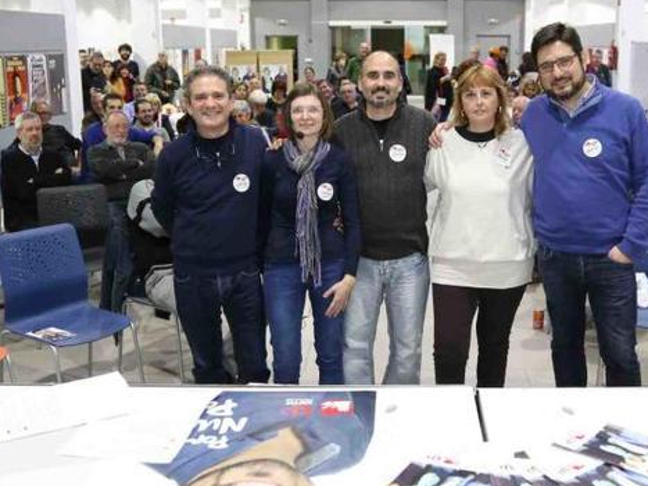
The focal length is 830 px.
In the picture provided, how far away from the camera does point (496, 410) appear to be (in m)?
2.08

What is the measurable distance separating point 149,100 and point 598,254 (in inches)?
191

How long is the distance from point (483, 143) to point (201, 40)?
16562 mm

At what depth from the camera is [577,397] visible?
213 cm

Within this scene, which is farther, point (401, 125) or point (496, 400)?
point (401, 125)

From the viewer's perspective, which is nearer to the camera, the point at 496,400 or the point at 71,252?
the point at 496,400

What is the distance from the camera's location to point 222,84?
294 cm

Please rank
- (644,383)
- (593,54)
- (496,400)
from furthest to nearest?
(593,54) → (644,383) → (496,400)

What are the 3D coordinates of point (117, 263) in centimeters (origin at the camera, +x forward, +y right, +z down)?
(433, -104, 10)

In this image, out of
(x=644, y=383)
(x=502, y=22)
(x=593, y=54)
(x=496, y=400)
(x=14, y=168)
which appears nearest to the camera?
(x=496, y=400)

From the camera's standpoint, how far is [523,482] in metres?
1.73

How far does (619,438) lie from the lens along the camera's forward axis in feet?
6.26

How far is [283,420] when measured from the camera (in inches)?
81.9

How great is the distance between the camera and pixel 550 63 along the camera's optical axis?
8.94ft

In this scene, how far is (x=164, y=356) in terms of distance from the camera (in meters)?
4.83

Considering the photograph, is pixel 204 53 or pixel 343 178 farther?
pixel 204 53

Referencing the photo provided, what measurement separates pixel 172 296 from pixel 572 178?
2081 mm

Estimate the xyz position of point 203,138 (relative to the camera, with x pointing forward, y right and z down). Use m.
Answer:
(3.03, -0.43, -0.38)

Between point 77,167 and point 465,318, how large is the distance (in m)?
4.89

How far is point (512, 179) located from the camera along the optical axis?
2.77 meters

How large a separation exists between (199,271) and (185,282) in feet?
0.28

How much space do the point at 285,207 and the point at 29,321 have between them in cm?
160

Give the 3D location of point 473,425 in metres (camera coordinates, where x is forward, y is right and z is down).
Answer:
(2.01, 0.37, 0.45)
